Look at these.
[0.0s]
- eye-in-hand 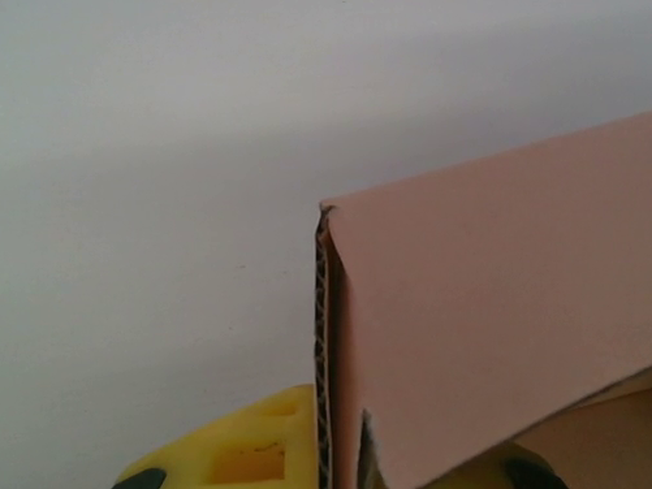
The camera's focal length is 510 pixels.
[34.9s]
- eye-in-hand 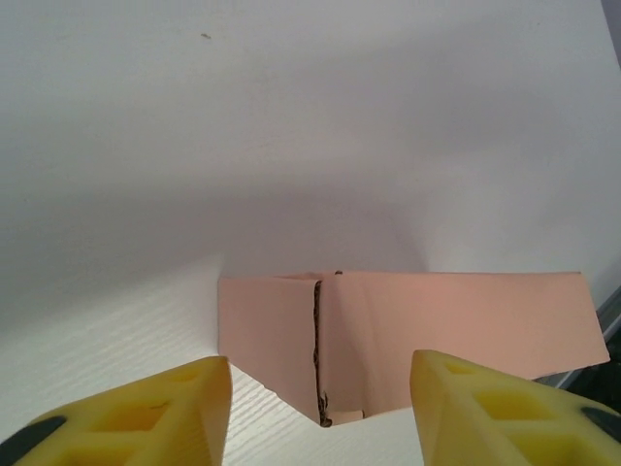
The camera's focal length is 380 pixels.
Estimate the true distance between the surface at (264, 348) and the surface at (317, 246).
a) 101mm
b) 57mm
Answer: a)
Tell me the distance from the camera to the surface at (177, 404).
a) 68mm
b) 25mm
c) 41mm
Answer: a)
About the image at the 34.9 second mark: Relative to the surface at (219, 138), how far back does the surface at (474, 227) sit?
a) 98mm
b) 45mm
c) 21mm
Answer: a)
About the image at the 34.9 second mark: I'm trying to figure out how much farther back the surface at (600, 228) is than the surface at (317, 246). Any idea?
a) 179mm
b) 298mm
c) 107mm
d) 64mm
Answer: a)
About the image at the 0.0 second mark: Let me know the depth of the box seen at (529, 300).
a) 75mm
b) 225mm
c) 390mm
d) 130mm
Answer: a)
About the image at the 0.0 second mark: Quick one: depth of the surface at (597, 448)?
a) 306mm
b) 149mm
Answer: b)
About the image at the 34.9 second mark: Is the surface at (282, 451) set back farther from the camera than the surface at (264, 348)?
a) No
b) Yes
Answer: b)
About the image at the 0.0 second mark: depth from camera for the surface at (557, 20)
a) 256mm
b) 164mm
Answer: a)
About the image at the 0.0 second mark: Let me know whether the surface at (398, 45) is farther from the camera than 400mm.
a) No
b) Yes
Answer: a)
